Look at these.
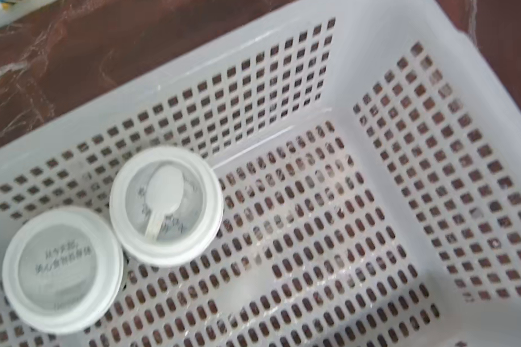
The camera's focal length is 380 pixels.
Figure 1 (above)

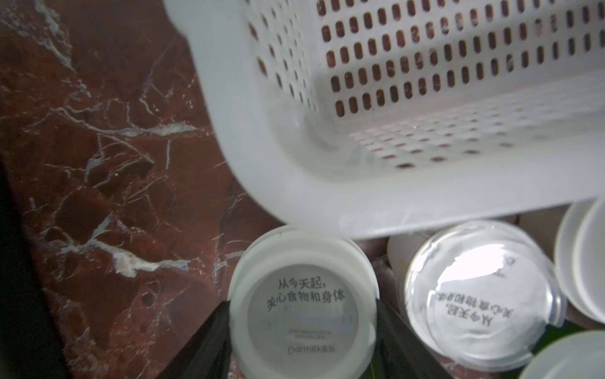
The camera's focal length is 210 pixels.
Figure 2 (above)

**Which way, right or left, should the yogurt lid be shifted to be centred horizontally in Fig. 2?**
left

